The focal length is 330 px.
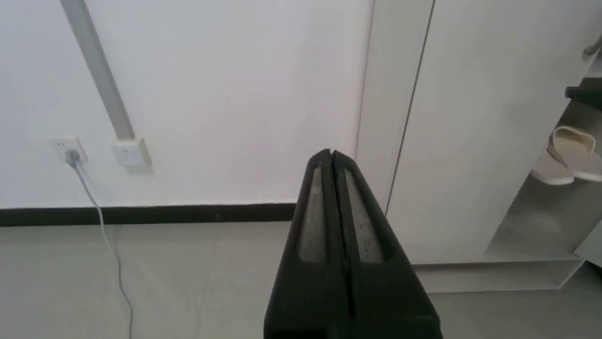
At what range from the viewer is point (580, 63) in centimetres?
38.5

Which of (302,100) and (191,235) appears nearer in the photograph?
(302,100)

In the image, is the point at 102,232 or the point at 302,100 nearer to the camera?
the point at 302,100

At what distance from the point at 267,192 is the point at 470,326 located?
52.6cm

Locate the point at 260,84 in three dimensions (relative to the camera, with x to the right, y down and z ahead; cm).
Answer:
(-7.7, -16.4, 63.6)

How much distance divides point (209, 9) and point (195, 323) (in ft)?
1.95

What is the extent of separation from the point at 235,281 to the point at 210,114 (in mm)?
367

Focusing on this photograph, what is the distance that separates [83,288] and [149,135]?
0.37 metres

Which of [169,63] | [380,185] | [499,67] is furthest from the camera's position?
[169,63]

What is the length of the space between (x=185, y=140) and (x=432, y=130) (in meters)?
0.50

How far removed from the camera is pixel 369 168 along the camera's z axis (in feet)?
1.58

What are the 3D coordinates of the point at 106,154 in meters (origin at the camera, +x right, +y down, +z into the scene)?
(-0.420, -0.032, 0.714)

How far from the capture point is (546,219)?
2.314ft

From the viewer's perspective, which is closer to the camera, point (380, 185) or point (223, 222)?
point (380, 185)

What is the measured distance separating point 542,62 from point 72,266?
951 millimetres

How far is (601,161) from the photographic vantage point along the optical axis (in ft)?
1.90

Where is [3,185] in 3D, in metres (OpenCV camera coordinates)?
(-0.678, 0.036, 0.752)

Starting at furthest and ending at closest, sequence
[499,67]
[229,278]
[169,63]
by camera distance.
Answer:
[229,278] > [169,63] > [499,67]

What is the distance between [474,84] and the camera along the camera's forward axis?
0.39 metres

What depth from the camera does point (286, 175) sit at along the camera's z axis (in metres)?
0.76

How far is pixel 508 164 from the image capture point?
1.577 ft

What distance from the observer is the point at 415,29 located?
1.150 feet

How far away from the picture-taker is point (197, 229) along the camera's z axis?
0.82 meters
